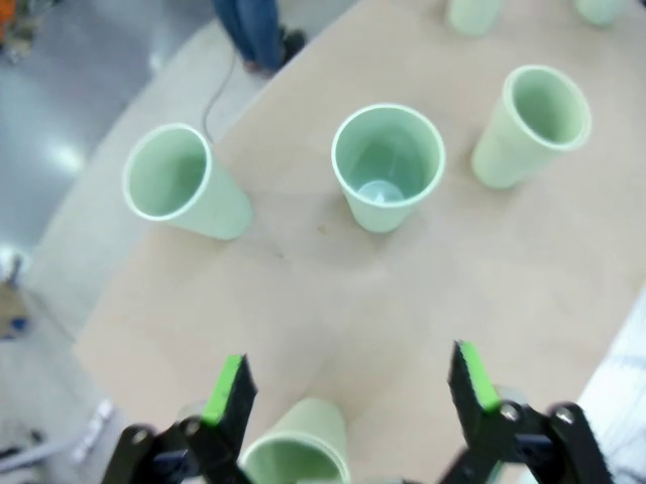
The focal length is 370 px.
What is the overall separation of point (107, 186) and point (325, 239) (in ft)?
5.048

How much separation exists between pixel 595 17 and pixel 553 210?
41.9cm

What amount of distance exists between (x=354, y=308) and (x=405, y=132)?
0.208m

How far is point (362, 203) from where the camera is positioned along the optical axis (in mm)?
277

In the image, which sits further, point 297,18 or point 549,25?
point 297,18

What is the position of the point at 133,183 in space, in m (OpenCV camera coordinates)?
(-0.174, -0.060, 0.300)

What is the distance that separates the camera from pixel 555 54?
0.443 metres

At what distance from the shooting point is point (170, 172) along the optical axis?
34.1 centimetres

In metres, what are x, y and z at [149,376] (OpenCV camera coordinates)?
(-0.233, 0.171, 0.430)

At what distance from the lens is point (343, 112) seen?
45.6cm

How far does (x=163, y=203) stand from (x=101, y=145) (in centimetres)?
163.2

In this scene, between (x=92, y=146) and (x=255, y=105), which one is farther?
(x=92, y=146)

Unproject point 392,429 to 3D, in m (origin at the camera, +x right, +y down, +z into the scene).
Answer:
(0.080, 0.215, 0.395)

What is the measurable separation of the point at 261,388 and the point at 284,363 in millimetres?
43

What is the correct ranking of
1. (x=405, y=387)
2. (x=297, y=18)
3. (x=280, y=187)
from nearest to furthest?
(x=405, y=387), (x=280, y=187), (x=297, y=18)

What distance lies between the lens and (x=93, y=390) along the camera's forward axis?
4.584ft

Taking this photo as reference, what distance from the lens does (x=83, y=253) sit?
149.6 centimetres

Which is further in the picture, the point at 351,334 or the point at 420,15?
the point at 420,15

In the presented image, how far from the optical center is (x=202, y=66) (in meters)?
1.561

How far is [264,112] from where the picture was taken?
0.467m

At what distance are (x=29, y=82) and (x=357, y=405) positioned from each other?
9.246 feet

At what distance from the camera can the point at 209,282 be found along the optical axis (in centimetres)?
44.0

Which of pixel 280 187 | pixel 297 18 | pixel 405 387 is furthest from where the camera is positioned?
pixel 297 18
